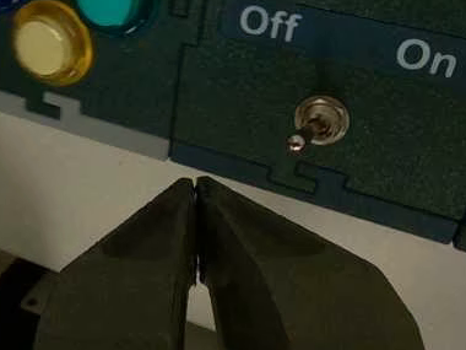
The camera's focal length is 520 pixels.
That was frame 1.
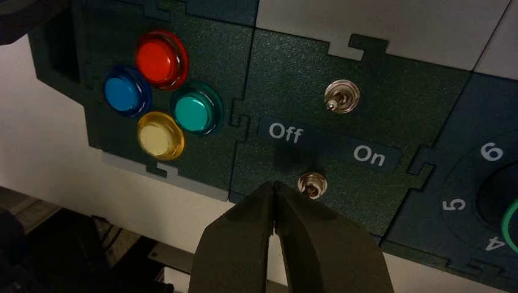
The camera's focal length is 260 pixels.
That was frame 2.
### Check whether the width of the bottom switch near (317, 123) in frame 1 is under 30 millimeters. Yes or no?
yes

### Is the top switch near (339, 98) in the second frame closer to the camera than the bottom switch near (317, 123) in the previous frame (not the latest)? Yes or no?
yes

